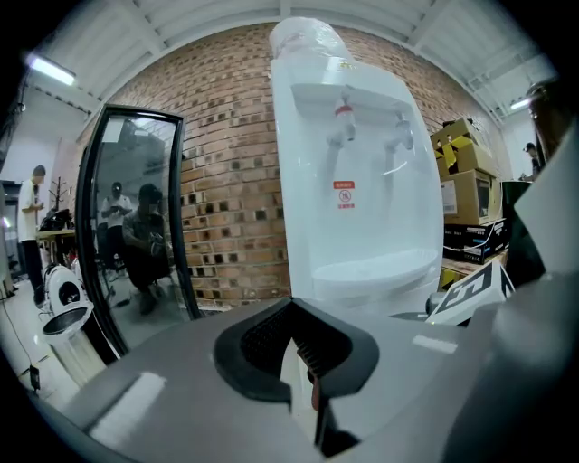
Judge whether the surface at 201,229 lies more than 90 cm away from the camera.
No.
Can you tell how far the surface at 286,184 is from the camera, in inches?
6.4
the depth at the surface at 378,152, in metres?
0.190
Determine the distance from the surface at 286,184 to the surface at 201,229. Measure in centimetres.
58.3
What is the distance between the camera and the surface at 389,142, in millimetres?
188
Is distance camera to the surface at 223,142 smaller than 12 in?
No.
